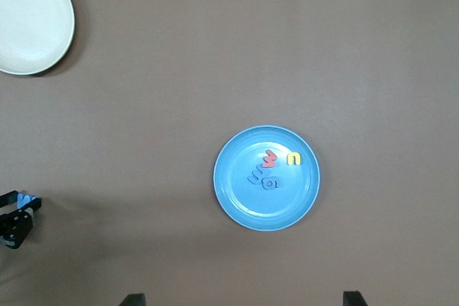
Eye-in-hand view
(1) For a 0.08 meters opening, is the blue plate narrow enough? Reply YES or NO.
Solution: NO.
